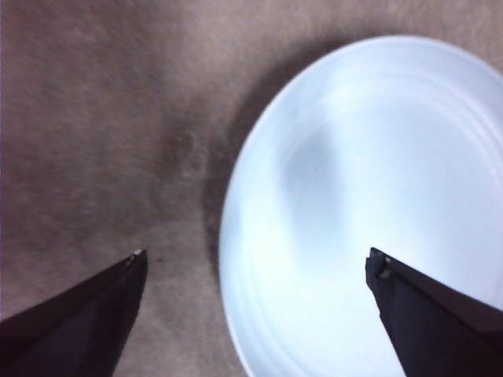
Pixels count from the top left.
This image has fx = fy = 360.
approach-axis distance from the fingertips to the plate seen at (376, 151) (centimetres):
6.8
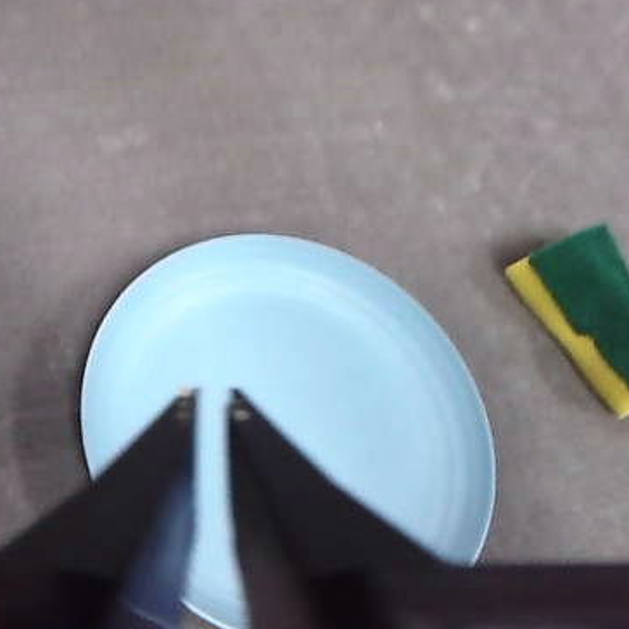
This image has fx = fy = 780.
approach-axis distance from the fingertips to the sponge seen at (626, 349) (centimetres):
27.6
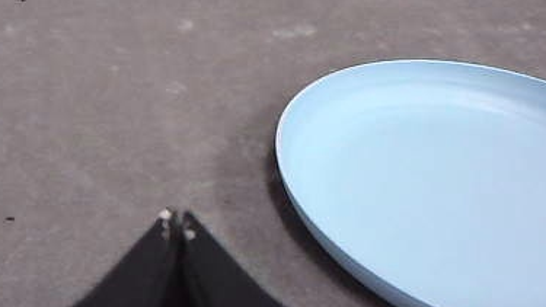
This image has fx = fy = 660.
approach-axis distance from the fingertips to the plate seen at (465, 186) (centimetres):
17.3
